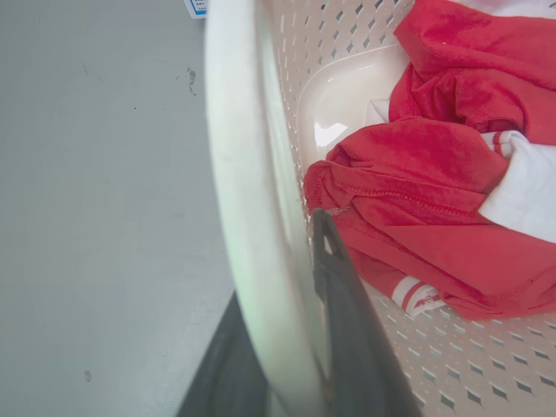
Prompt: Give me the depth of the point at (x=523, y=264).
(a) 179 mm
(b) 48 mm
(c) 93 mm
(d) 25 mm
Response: (a) 179 mm

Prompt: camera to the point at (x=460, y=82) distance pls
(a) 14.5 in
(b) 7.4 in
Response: (b) 7.4 in

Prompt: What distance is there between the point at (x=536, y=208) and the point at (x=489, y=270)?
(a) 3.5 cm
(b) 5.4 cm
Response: (b) 5.4 cm

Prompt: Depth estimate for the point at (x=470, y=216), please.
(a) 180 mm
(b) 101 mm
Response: (a) 180 mm

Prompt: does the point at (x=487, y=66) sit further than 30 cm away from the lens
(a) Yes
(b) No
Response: (b) No

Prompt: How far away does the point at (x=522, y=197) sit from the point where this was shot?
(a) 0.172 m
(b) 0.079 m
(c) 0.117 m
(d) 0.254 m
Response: (a) 0.172 m

